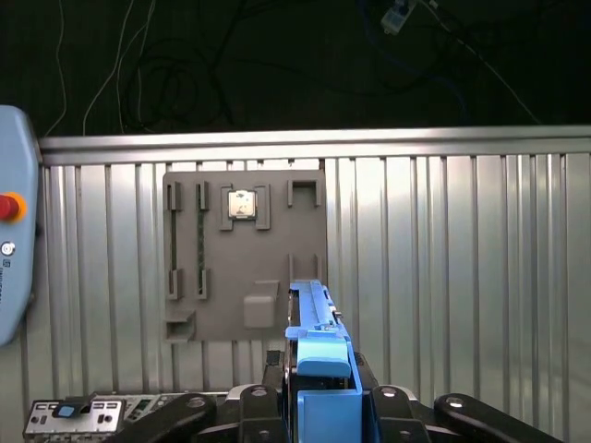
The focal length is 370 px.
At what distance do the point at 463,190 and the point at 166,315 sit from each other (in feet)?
1.349

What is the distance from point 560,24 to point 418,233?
1.376 m

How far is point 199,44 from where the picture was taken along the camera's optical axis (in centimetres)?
130.6

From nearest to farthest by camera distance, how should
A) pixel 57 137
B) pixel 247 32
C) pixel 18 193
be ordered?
pixel 18 193
pixel 57 137
pixel 247 32

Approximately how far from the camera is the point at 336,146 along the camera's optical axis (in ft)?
1.562

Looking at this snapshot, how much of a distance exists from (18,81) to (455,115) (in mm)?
1598

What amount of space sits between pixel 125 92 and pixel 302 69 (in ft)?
2.120

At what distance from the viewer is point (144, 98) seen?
1.309 metres

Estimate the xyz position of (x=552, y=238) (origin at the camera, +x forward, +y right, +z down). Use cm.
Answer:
(48.0, 34.2, 1.6)

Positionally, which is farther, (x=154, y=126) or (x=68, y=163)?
(x=154, y=126)

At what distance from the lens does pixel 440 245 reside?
47.9cm

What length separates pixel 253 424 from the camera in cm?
9.0

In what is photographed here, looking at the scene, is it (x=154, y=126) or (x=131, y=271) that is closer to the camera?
(x=131, y=271)

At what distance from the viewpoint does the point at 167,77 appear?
4.292 ft

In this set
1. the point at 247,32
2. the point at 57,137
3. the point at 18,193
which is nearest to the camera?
the point at 18,193

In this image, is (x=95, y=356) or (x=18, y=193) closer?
(x=18, y=193)

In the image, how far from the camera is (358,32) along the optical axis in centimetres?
131.0

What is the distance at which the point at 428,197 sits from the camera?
47.8cm

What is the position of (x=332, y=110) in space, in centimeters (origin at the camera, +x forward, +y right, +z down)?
(131.6, 13.4, -42.0)

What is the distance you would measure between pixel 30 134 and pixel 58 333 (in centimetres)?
25.8

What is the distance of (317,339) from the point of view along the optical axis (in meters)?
0.134

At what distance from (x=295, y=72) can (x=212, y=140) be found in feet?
3.130

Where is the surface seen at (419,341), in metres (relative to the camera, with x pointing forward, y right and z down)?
(0.480, 0.164, 0.152)
